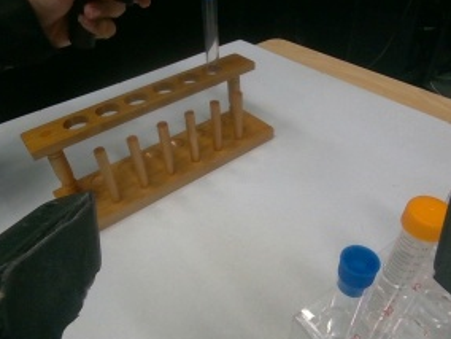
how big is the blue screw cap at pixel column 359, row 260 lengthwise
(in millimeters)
Approximately 21 mm.
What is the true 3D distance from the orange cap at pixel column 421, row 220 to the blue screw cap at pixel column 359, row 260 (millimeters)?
Approximately 37 mm.
